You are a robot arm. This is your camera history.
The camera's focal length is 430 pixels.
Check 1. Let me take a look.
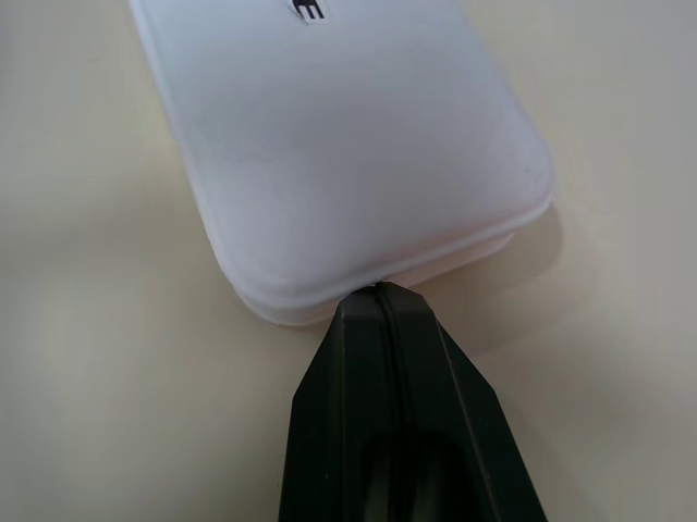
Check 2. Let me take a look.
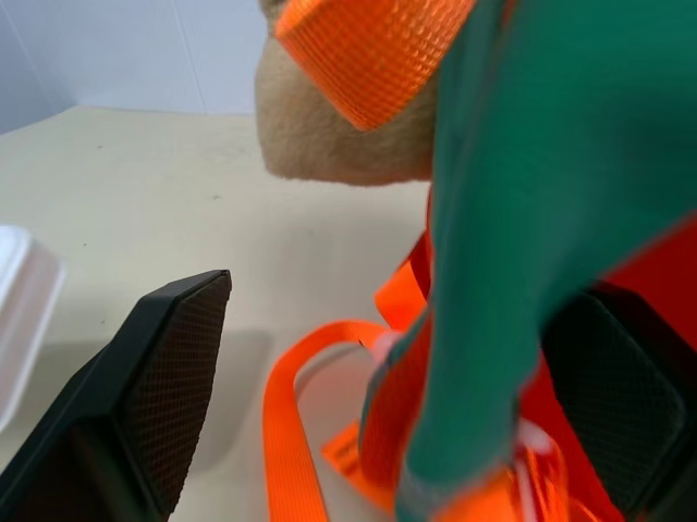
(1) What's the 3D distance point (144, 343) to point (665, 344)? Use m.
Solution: 0.081
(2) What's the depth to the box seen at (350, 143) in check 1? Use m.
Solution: 0.092
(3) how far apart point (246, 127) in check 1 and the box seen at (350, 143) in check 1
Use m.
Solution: 0.022
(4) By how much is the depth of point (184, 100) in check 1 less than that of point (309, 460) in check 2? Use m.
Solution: 0.088
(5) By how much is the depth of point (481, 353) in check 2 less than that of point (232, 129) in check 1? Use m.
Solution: 0.022
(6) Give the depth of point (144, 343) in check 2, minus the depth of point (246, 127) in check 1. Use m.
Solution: -0.026
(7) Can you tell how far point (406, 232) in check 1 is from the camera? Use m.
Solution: 0.087
